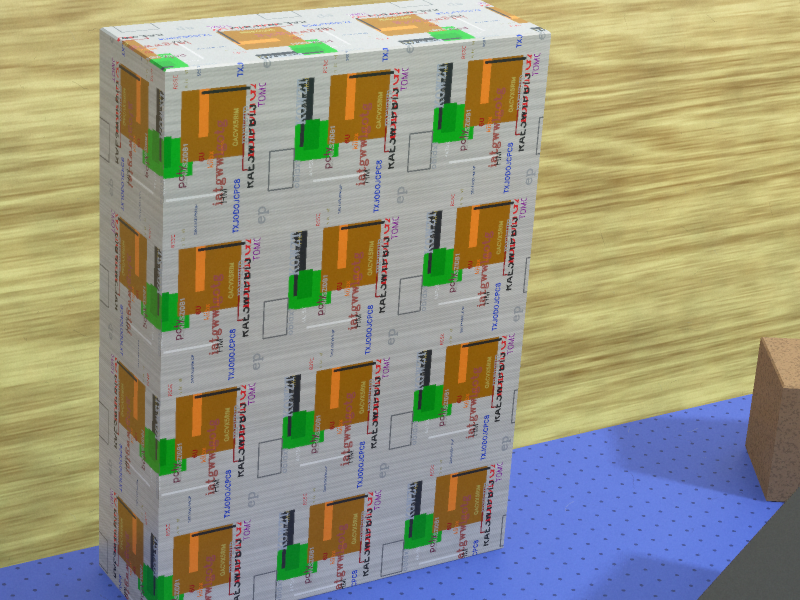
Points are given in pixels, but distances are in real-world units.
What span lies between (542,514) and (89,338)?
379mm

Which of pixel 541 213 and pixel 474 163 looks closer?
pixel 474 163

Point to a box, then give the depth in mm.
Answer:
[311,293], 740 mm

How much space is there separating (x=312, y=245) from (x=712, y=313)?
2.406 feet

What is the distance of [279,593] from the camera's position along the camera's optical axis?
78.6 cm

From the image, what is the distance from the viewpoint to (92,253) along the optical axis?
1.13m

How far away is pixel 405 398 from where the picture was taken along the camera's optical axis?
2.566ft

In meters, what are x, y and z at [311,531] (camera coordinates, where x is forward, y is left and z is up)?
(0.782, 0.035, -0.092)

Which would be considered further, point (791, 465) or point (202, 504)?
point (791, 465)

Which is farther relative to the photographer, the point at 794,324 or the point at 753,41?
the point at 794,324

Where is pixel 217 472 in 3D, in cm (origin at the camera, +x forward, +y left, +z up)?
(74.8, 7.0, -6.6)

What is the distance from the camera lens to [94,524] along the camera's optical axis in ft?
3.94

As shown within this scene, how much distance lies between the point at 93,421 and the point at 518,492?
371 mm

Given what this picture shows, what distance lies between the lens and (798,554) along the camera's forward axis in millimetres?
719

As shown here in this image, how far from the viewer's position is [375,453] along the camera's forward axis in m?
0.79

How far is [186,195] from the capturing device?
69.6 centimetres

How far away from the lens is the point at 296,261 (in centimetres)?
73.1

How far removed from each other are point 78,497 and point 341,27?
0.53 metres
